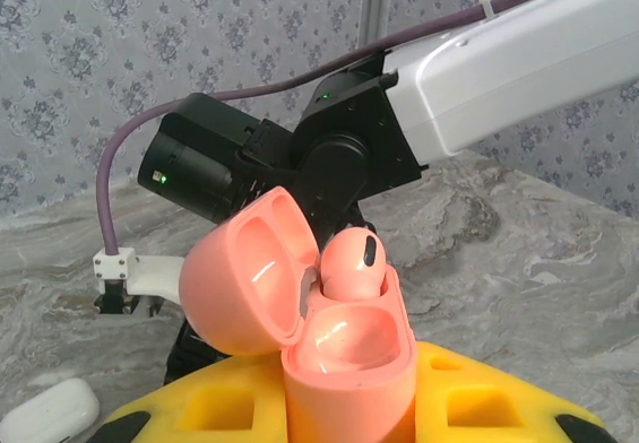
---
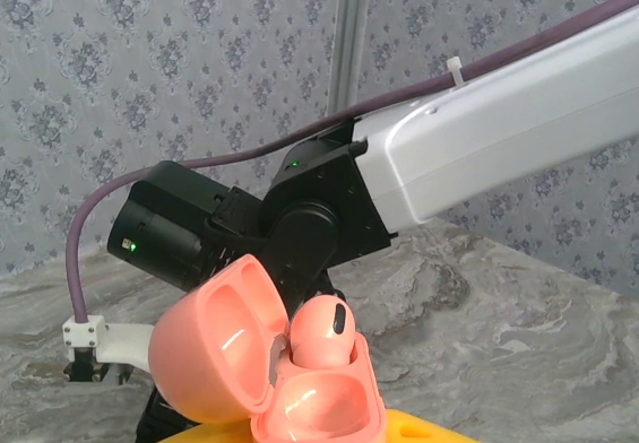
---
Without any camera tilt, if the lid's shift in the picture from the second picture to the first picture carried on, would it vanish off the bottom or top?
top
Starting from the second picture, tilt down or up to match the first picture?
down
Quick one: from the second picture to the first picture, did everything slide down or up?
up
